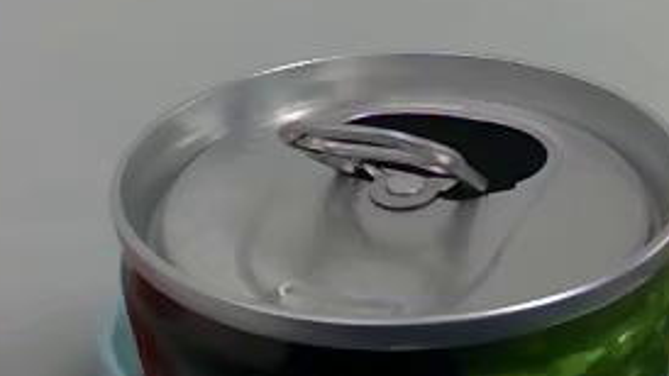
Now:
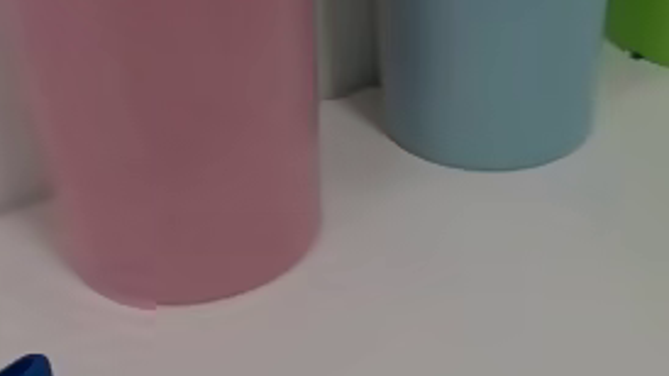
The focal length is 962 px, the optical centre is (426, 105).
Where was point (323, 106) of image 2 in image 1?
out of view
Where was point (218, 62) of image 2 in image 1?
out of view
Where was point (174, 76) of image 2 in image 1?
out of view
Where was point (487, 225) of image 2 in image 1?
out of view
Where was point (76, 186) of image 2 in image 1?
out of view
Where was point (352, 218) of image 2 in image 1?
out of view
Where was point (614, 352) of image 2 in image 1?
out of view
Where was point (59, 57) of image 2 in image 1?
out of view
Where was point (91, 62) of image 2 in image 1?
out of view
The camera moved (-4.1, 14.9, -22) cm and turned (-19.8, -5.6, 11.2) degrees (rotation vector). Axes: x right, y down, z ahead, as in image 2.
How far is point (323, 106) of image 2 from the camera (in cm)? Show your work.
In image 1: out of view, so can't triangulate
Depth ≈ 70.9 cm
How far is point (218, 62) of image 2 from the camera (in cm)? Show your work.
In image 1: out of view, so can't triangulate
Depth ≈ 46.0 cm
